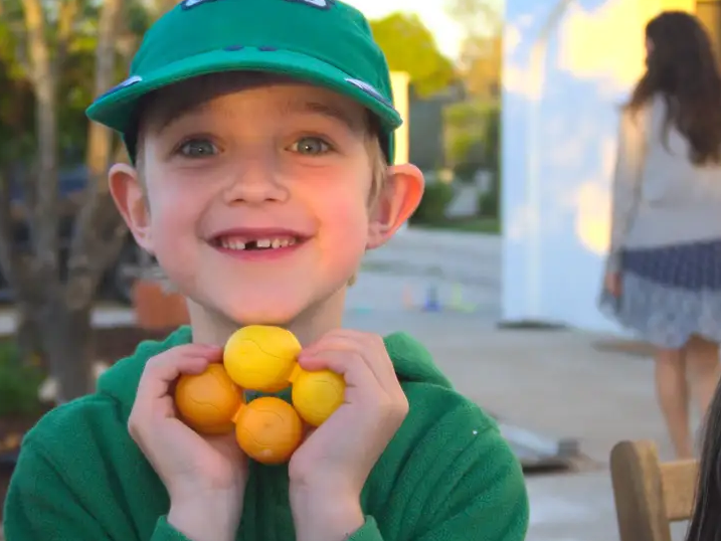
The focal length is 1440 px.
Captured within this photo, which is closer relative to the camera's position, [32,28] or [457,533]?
[457,533]

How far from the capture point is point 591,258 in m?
10.9

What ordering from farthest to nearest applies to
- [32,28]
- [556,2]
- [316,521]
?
1. [556,2]
2. [32,28]
3. [316,521]

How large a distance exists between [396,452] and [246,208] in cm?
32

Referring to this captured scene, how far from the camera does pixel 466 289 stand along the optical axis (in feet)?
54.8

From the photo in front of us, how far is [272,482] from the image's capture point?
1.59 metres

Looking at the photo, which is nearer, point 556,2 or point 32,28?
point 32,28

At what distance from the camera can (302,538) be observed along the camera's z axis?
142cm

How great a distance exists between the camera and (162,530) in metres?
1.41

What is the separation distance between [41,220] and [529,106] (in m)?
5.28

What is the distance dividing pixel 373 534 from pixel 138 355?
0.53 metres

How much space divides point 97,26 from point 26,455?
6.08 m

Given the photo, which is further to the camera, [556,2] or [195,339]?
[556,2]

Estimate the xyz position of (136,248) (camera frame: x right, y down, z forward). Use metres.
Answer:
(-2.18, -0.21, 13.98)

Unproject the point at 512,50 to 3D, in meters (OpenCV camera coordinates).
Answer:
(1.18, -1.72, 11.34)

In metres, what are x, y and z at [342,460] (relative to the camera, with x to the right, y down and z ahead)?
(-0.02, 0.19, 1.44)

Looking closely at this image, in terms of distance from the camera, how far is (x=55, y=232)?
7024mm

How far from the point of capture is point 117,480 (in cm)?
160

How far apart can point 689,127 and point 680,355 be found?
0.99 m

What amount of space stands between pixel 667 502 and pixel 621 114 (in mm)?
4320

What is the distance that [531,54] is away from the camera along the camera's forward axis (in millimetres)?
11184

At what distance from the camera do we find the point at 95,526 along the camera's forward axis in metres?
1.57

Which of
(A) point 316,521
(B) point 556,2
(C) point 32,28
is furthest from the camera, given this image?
(B) point 556,2
